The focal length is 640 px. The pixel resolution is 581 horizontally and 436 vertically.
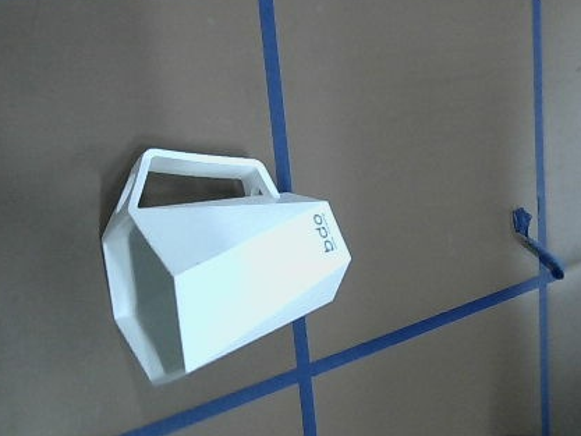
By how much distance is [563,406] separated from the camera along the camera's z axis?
57.9 centimetres

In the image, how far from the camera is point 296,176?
0.389m

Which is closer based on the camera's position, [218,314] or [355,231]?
[218,314]

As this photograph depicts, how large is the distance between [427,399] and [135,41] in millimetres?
324

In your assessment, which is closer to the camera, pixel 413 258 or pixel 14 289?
pixel 14 289

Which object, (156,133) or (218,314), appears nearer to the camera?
(218,314)

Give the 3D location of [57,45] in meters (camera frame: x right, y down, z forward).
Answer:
(-0.111, -0.082, 0.302)

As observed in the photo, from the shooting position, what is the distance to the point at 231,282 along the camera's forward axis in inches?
11.32

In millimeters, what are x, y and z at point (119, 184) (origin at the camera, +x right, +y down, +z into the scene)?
(-88, -17, 327)

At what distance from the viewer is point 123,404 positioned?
342mm

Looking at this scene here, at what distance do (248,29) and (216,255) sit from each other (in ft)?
0.471

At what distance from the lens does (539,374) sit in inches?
21.82

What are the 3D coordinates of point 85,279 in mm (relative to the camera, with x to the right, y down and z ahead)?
(-104, 31, 322)

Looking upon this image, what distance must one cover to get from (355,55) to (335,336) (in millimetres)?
180

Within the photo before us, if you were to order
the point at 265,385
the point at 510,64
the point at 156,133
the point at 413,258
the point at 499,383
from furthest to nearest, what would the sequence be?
the point at 499,383 > the point at 510,64 > the point at 413,258 > the point at 265,385 > the point at 156,133

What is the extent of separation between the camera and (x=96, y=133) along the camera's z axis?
0.317 meters

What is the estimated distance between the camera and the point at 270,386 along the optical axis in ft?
1.302

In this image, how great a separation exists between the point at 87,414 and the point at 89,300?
6.1cm

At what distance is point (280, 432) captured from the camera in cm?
40.5

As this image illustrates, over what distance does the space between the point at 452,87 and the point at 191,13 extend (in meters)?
0.202

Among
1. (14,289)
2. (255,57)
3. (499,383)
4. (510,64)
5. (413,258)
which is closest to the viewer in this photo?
(14,289)

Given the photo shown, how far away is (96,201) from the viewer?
321 mm

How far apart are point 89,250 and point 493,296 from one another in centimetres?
32.1
